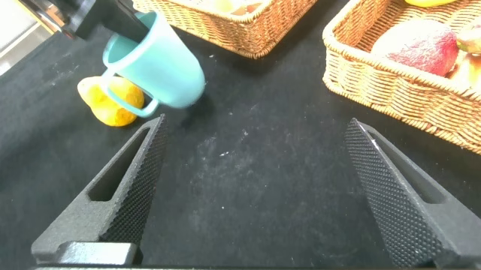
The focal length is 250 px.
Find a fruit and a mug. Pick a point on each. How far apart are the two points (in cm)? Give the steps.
Fruit: pixel (418, 43), depth ~ 20.6 cm
Mug: pixel (155, 63), depth ~ 25.6 cm
Difference in the image plane ~ 24.0 cm
Depth difference = 25.6 - 20.6 = 5.0 cm
Straight-line distance = sqrt(difference in the image plane**2 + depth difference**2) = sqrt(24.0**2 + 5.0**2) = 24.5 cm
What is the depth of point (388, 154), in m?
0.09
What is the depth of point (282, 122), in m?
0.29
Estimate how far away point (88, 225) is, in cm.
7.3
